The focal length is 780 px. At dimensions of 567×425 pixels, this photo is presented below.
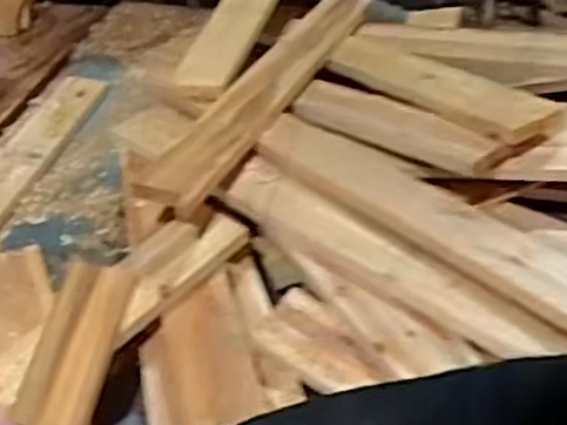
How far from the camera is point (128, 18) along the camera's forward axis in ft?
3.774

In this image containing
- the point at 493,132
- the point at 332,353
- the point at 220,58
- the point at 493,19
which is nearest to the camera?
the point at 332,353

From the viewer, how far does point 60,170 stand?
86.9 cm

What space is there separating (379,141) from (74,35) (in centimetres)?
56.8

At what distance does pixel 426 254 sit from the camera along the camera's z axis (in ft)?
2.048

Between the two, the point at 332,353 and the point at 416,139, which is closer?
the point at 332,353

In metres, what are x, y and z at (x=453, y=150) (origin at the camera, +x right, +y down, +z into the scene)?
(0.151, -0.056, 0.710)

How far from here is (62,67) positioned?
1.049 m

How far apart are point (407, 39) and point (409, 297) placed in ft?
1.365

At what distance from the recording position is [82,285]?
62.1 cm

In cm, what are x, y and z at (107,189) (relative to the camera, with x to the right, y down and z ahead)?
(-19.4, -2.5, 84.7)

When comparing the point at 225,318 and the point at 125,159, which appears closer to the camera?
the point at 225,318

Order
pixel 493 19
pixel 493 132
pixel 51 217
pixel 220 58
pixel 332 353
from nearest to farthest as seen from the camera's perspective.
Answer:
pixel 332 353 → pixel 493 132 → pixel 51 217 → pixel 220 58 → pixel 493 19

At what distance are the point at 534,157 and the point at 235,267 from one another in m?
0.278

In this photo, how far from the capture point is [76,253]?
77.3cm

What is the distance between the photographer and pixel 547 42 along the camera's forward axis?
796mm

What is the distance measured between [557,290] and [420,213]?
12.6 centimetres

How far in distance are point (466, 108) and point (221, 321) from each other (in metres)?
0.301

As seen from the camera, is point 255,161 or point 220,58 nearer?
point 255,161

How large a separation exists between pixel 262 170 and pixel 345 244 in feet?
0.398

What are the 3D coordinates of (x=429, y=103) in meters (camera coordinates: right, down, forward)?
(0.140, -0.105, 0.763)

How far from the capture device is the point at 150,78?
831mm

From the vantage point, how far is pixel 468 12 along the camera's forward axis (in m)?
1.053
